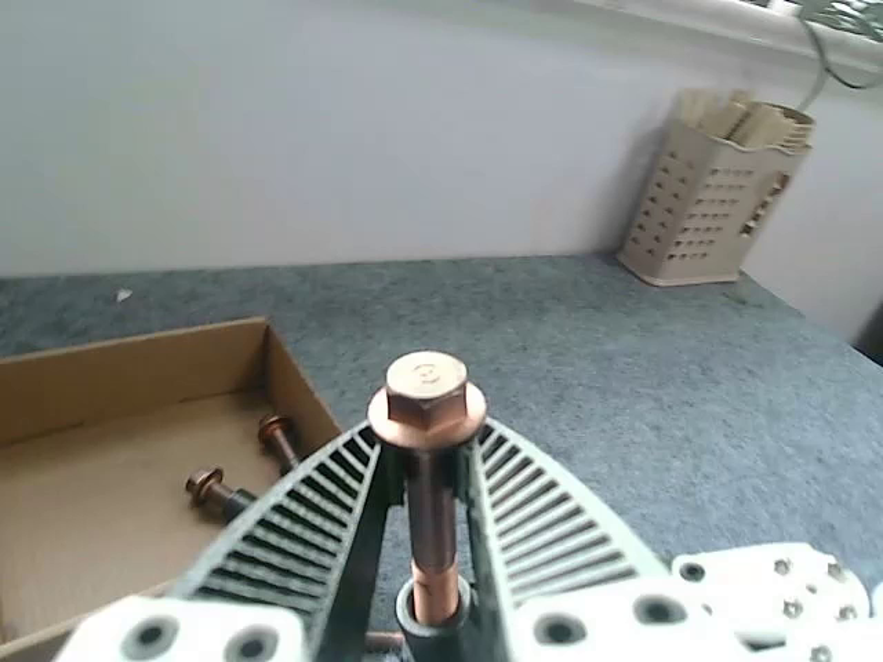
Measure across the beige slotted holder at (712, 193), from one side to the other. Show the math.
Real span ≈ 15.4 cm
Edge pixels: (679, 284), (736, 145)
Span in pixels = sqrt((736 - 679)^2 + (284 - 145)^2) = 150 px
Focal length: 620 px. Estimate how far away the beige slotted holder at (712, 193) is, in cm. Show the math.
Depth = focal length * real span / span in pixels = 620 * 15.4 / 150 = 63.7 cm
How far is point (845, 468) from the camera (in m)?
0.477
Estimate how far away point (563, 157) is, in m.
0.595
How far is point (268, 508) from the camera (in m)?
0.099
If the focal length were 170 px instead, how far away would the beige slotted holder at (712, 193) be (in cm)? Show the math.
Depth = focal length * real span / span in pixels = 170 * 15.4 / 150 = 17.5 cm
